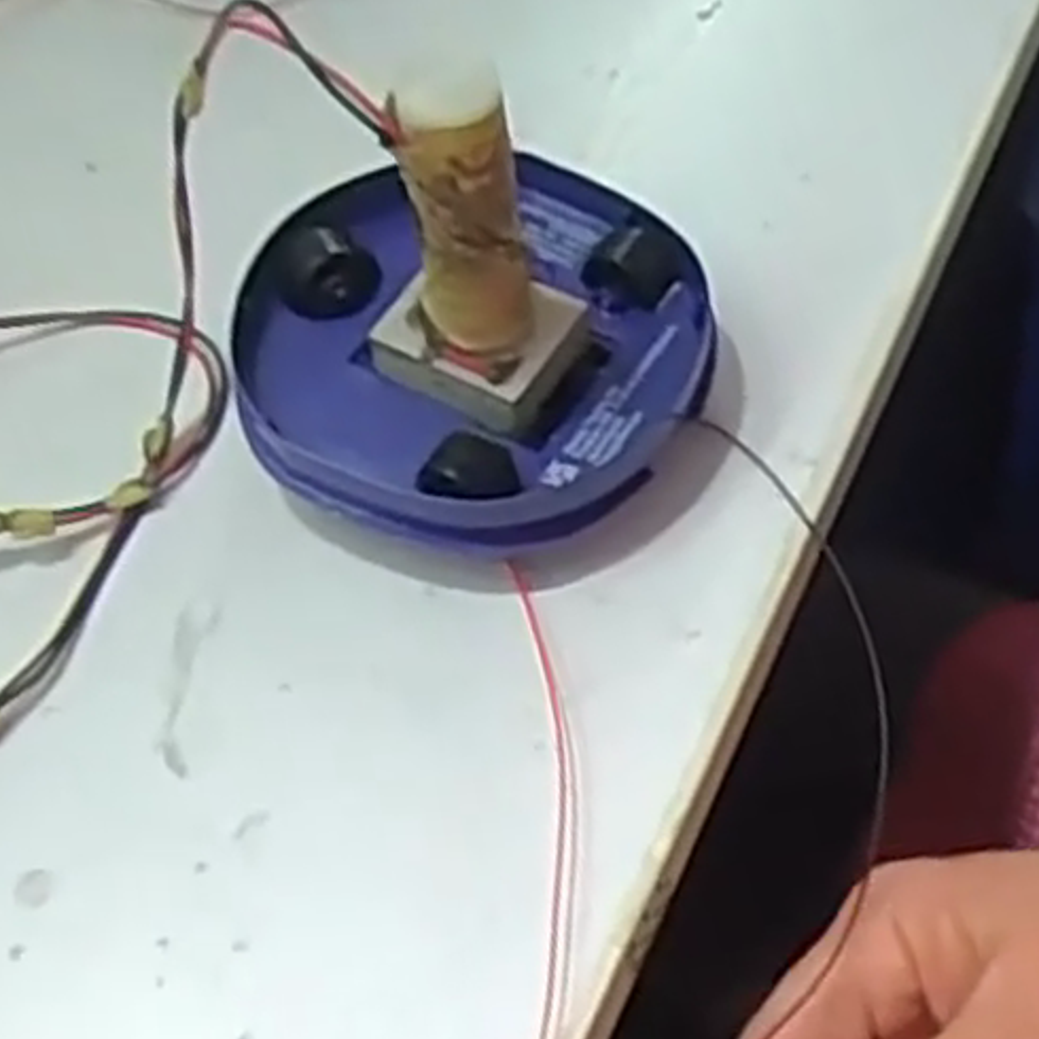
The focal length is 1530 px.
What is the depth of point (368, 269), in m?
0.289
